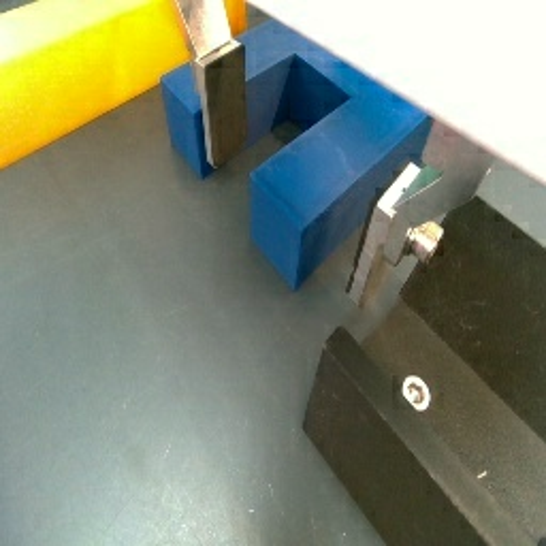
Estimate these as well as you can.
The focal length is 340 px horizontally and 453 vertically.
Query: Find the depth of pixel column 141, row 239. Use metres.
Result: Approximately 0.156 m.
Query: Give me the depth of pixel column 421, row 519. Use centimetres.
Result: Depth: 7.8 cm.
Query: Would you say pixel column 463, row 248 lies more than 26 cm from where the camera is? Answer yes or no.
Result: No.
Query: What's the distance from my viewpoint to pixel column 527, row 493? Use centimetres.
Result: Looks like 10.6 cm.
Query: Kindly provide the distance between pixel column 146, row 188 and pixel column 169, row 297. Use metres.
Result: That's roughly 0.054 m.
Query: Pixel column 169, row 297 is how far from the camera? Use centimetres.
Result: Somewhere near 14.2 cm.
